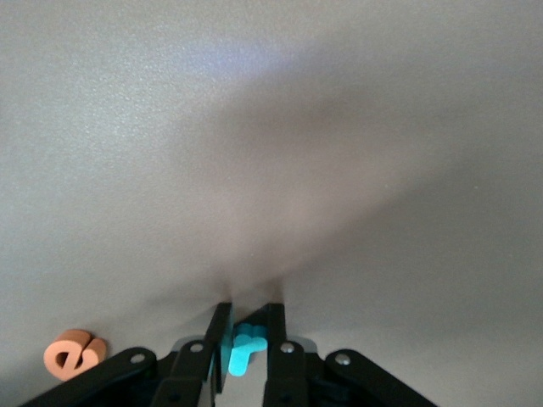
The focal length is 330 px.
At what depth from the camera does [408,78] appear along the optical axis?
0.415 feet

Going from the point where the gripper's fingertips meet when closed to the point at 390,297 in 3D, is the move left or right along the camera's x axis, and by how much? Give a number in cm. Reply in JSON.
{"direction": "right", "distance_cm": 6.6}

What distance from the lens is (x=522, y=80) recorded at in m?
0.126

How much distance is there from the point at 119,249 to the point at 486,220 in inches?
6.49

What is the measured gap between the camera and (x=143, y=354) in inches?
4.43

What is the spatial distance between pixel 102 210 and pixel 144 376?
0.074m

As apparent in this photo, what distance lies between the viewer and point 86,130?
0.438ft

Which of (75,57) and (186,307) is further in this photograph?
(186,307)

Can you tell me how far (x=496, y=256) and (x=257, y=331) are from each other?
11.6 cm

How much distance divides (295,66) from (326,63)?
12 millimetres

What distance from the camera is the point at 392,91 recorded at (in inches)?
5.04

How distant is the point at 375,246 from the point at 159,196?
0.321 feet

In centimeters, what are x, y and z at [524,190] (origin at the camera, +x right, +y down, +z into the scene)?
(10.8, -0.6, 13.9)

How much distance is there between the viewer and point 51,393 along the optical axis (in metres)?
0.096

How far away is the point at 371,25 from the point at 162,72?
8.1 cm

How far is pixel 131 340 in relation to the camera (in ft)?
0.537

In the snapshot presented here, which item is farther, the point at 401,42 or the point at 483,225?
the point at 483,225

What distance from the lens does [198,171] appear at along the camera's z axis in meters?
0.138

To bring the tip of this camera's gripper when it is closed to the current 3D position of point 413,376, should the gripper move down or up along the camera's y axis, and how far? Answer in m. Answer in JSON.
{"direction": "down", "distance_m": 0.030}

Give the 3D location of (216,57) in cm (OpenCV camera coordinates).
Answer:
(-2.2, -5.6, 12.5)

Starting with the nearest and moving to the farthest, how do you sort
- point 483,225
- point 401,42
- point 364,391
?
point 364,391, point 401,42, point 483,225

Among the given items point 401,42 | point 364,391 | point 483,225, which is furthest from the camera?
point 483,225

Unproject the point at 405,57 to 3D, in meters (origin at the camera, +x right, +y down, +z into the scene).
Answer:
(0.050, -0.056, 0.124)

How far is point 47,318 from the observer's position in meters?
0.160

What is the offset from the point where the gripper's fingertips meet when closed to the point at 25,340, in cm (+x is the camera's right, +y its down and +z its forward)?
(-11.4, 0.9, 0.1)

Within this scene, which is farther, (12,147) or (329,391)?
(12,147)

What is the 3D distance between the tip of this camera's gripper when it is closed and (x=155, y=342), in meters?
0.049
